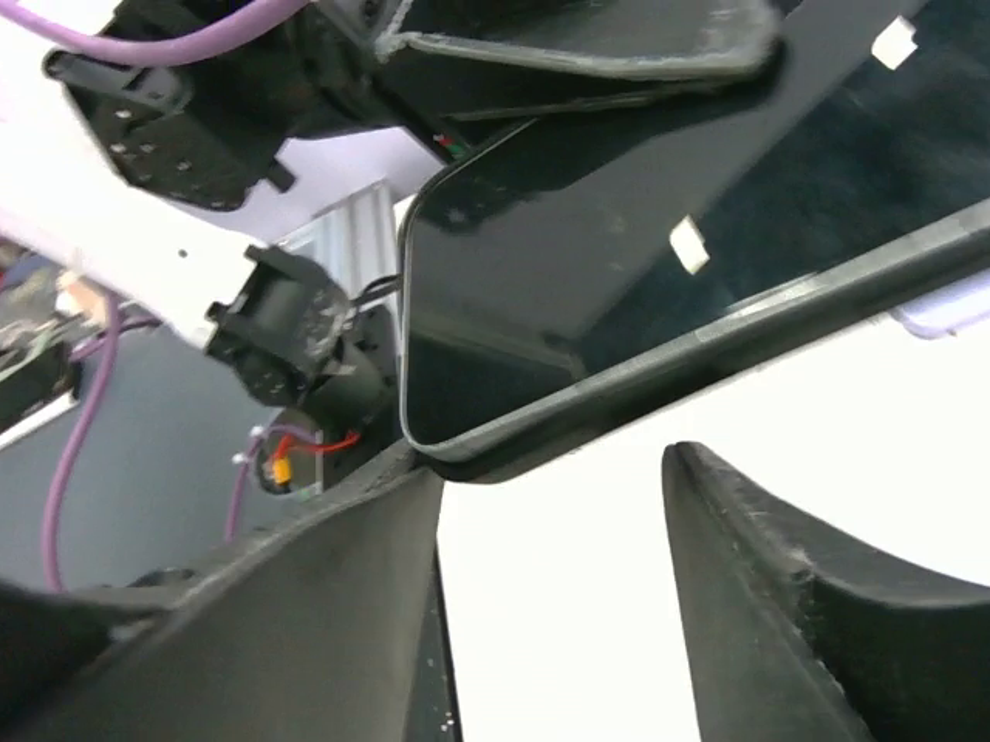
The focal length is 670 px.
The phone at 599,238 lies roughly 2.1 inches from the fingertips.
